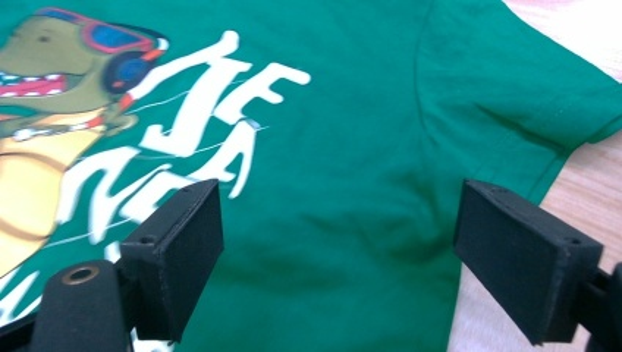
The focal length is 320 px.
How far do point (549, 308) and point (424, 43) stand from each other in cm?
15.4

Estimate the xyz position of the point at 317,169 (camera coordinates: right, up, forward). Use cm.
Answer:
(0.3, 0.3, 13.9)

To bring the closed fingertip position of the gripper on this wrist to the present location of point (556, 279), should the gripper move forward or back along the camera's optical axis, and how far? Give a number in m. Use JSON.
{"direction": "back", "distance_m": 0.050}

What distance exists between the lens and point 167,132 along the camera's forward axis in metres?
0.151

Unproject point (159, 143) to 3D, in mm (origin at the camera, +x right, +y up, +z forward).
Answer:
(-71, 15, 148)

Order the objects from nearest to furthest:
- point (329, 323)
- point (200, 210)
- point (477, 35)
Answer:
point (200, 210) < point (329, 323) < point (477, 35)

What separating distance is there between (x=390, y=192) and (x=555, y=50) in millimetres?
134

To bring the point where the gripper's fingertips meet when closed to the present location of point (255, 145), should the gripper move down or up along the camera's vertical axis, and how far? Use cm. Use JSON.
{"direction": "up", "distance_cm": 2.0}

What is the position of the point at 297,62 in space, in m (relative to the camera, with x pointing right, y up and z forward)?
(-0.007, 0.062, 0.173)

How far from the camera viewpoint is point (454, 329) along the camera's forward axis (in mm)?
109

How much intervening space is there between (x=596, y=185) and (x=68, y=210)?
0.223m

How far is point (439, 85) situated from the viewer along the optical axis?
0.163 m

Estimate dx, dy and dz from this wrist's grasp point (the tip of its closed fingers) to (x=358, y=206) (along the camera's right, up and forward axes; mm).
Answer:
(11, -6, 17)

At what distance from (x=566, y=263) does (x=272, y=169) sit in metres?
0.105

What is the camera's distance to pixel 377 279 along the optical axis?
11.8 cm

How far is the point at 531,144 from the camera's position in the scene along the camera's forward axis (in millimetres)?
144

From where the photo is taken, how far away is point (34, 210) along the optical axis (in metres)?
0.134

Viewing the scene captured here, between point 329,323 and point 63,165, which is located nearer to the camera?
point 329,323

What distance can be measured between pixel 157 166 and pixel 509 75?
180 millimetres

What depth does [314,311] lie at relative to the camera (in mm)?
114

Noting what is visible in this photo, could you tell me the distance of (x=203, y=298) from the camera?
0.096 metres

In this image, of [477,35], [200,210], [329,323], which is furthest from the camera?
[477,35]

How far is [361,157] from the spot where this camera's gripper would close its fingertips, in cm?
3.6

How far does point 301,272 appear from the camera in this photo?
120mm

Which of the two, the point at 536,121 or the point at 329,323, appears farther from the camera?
the point at 536,121

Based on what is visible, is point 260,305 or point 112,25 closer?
point 260,305

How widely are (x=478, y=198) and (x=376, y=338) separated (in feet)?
0.195
